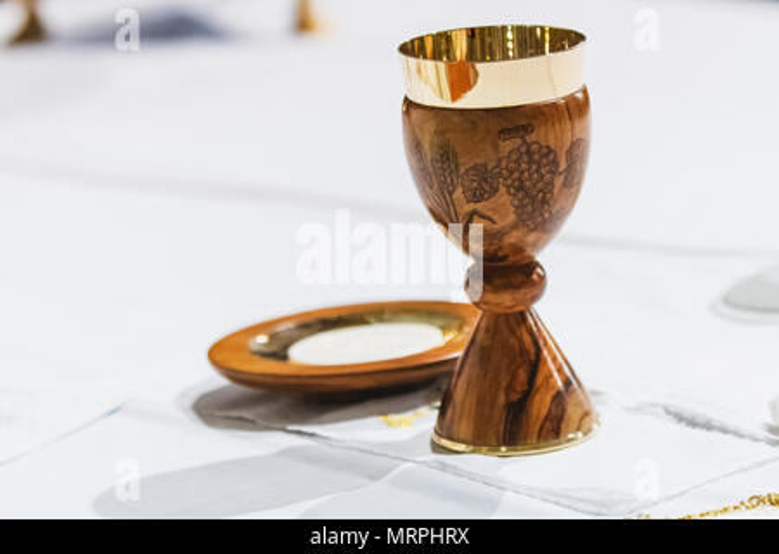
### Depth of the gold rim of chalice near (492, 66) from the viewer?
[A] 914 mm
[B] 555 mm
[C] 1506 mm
A

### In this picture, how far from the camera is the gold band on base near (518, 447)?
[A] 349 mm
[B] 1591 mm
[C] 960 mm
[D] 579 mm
C

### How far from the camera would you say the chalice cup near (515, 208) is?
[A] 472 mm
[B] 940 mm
B

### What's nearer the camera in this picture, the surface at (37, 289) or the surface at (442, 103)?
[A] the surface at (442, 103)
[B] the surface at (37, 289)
A

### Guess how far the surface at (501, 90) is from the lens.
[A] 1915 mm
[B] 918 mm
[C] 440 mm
B

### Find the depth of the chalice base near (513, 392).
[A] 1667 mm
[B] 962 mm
B

